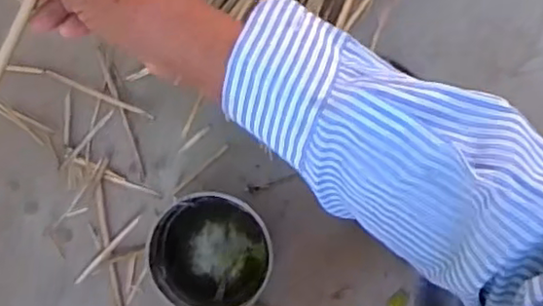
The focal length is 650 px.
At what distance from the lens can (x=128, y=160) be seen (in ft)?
2.991

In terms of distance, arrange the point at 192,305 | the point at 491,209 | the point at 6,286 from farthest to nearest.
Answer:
the point at 6,286, the point at 192,305, the point at 491,209

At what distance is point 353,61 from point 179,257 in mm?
573

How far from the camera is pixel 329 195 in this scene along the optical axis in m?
0.378

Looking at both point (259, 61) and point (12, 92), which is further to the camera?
point (12, 92)

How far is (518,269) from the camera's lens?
0.338 meters

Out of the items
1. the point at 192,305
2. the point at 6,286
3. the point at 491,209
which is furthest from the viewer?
the point at 6,286

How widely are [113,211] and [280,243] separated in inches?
9.48

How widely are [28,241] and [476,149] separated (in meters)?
0.778

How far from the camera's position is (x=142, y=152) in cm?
91.1

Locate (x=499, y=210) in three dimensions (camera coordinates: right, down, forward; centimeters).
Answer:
(10.9, 2.7, 32.1)

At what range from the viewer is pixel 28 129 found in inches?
36.06

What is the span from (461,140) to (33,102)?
2.646 feet

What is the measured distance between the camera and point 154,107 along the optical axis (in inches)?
35.35

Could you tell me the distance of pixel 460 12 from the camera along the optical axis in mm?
892

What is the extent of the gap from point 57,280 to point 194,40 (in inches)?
25.54

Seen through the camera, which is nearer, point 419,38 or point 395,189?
point 395,189

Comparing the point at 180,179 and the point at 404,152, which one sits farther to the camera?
the point at 180,179

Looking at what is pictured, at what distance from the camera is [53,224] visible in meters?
0.931

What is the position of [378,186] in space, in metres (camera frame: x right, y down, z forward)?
(0.057, 0.018, 0.358)

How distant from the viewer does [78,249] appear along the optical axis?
914 millimetres

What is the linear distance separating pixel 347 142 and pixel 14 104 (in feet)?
2.428

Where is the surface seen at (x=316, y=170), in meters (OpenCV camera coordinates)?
(0.025, 0.009, 0.361)
